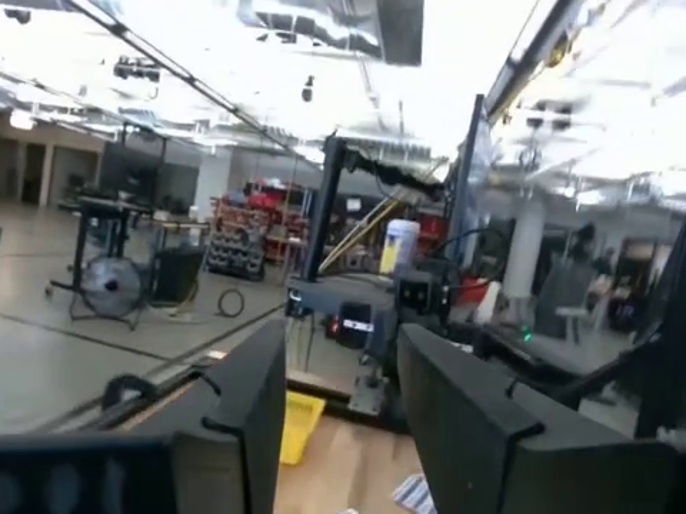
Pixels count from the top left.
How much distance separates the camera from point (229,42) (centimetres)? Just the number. 454.1
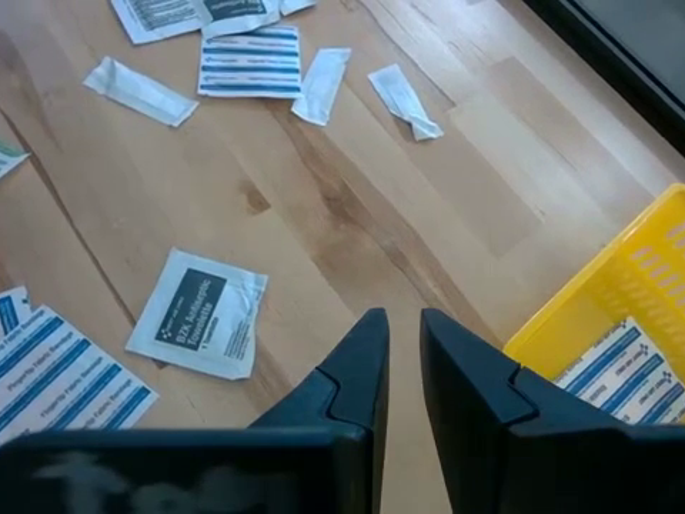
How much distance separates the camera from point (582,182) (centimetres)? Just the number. 29.3
